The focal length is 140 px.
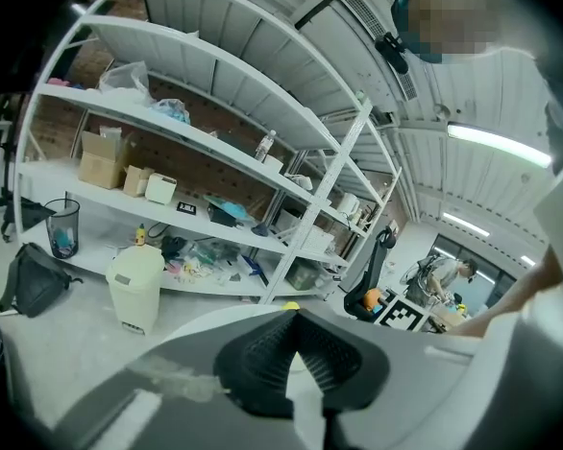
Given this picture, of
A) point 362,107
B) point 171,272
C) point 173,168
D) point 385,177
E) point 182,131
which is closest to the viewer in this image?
point 182,131

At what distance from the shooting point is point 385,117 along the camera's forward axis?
1522 millimetres

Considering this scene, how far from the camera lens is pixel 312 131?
35.46 inches

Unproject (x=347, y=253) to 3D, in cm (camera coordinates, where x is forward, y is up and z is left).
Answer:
(195.5, -41.4, -95.5)

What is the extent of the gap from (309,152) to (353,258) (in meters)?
1.327

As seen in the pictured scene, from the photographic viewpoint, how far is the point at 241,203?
4.695 feet

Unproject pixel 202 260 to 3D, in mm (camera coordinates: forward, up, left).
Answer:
(1000, -258, 595)

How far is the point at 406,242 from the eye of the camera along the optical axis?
3807 mm

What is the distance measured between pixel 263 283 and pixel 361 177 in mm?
1275

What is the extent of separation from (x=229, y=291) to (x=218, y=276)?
5.55 inches

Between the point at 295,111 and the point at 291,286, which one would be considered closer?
the point at 295,111

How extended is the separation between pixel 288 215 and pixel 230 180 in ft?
2.149

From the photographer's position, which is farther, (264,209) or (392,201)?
(392,201)

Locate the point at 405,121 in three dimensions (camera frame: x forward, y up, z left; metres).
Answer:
(1.431, 1.545, -1.743)

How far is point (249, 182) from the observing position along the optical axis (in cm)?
139.0

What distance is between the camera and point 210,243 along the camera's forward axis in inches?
46.38

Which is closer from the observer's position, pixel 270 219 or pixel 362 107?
pixel 362 107

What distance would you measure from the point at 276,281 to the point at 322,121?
1.690 meters

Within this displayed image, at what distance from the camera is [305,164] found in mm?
1541

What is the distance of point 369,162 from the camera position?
1561 mm

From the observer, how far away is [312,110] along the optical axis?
1247 mm

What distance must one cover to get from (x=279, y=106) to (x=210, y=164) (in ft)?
2.434

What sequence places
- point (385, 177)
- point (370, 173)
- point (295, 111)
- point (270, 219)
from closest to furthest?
point (295, 111)
point (270, 219)
point (370, 173)
point (385, 177)
